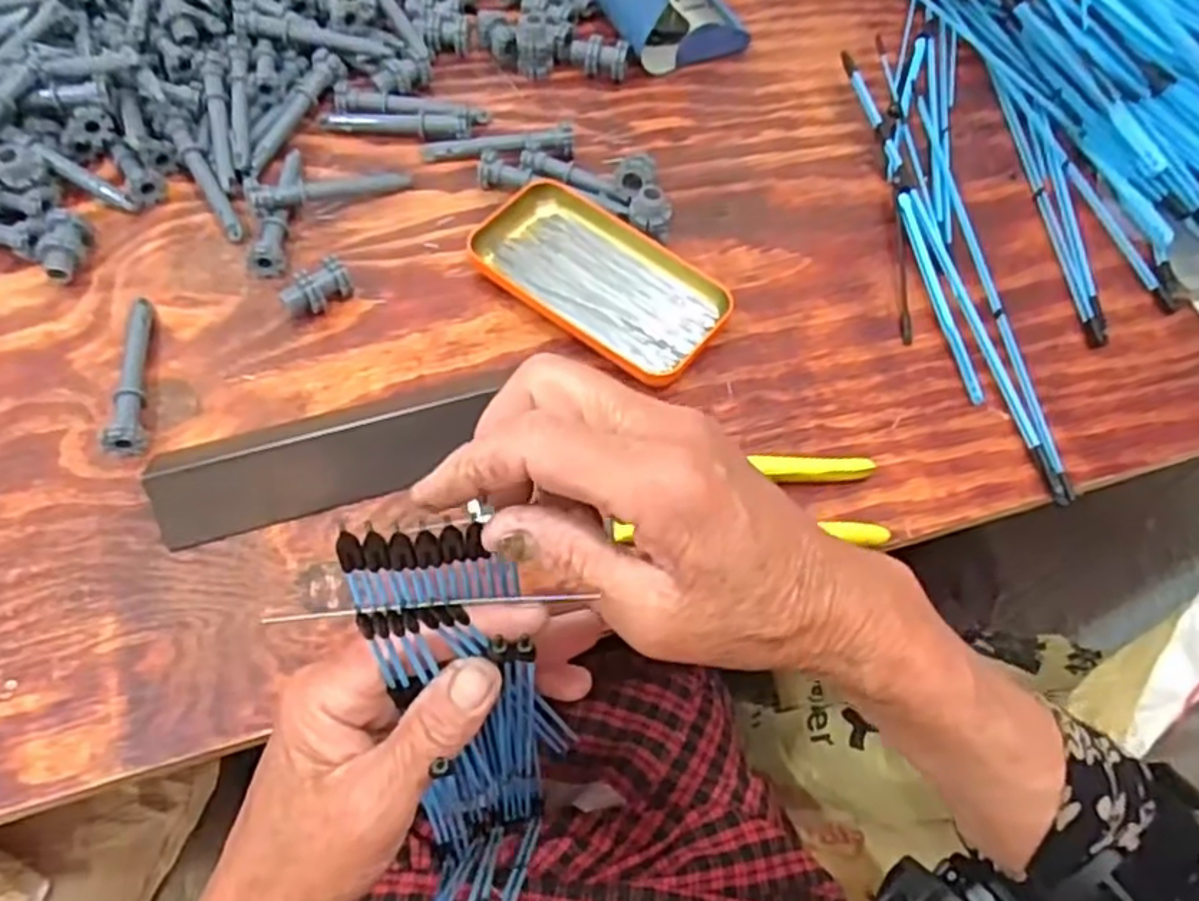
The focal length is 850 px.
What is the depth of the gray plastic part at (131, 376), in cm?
43.7
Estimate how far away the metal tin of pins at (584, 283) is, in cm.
48.5
